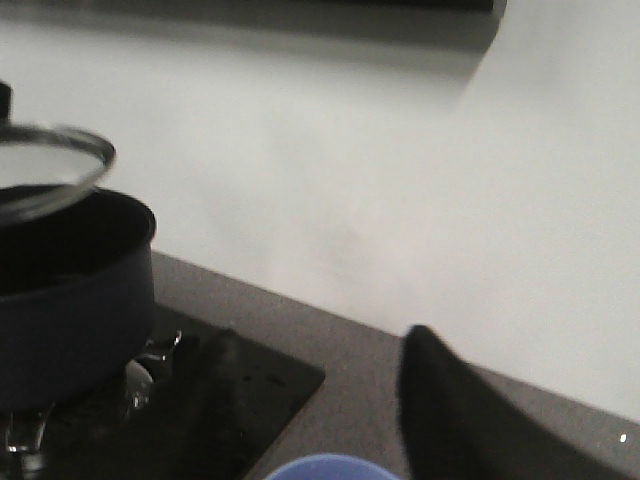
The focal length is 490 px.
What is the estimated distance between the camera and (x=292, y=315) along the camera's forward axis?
548 mm

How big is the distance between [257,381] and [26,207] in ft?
0.817

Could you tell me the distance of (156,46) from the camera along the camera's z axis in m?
0.568

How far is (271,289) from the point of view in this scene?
0.599 metres

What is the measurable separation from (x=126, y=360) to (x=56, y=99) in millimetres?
492

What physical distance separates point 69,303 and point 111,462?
238mm

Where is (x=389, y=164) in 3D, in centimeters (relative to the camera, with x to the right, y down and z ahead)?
(6.4, -6.4, 47.8)

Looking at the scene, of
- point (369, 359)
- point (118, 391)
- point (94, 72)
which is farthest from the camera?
point (94, 72)

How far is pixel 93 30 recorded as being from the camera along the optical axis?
1.991 ft

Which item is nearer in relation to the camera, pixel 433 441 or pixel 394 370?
pixel 433 441

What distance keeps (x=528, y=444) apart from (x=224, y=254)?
571 mm

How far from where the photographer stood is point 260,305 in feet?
1.843

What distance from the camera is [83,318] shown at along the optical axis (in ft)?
0.978

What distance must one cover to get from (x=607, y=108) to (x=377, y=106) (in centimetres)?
19.0

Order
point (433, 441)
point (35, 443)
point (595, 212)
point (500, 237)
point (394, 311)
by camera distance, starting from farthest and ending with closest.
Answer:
point (394, 311), point (500, 237), point (595, 212), point (35, 443), point (433, 441)

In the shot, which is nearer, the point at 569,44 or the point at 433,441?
the point at 433,441

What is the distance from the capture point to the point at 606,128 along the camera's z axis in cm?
38.8

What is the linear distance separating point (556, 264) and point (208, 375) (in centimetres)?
39.7

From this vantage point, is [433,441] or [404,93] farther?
[404,93]

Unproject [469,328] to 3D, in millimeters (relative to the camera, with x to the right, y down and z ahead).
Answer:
(146, 99, 492)

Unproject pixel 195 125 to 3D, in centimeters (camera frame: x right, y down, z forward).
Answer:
(-15.1, -12.2, 57.5)

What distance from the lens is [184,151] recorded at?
59.6cm

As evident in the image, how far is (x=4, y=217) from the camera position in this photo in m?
0.249
